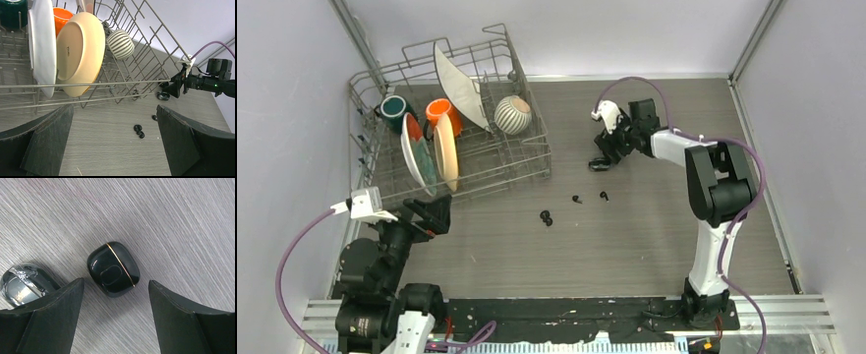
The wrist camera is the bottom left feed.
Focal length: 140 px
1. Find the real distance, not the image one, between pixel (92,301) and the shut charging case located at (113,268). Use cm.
5.2 centimeters
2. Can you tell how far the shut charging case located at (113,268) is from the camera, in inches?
5.1 inches
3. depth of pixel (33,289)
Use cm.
12.2 centimeters
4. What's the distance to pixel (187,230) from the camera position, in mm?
173 millimeters
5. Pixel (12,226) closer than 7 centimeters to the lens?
no
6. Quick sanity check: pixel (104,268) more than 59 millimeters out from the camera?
yes
